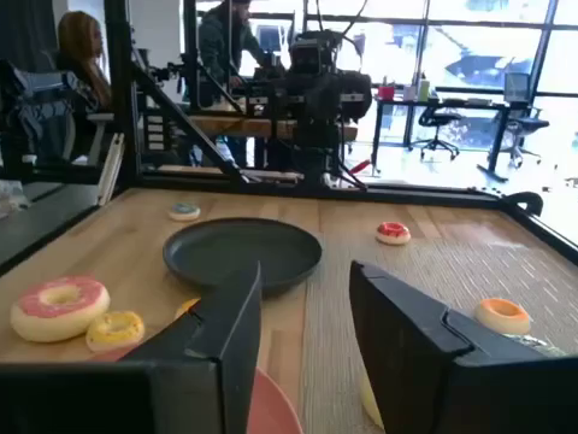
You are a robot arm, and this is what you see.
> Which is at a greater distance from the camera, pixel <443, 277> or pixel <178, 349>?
Pixel <443, 277> sits farther back.
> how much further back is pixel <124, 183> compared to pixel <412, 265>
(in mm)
Roughly 233 mm farther from the camera.
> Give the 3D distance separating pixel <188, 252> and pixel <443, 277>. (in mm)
~321 mm
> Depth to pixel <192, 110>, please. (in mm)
Around 1884 mm.
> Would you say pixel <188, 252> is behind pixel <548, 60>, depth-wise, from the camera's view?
No
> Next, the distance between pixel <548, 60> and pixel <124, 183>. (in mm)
It's about 5081 mm.
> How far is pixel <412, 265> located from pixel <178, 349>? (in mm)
About 489 mm.
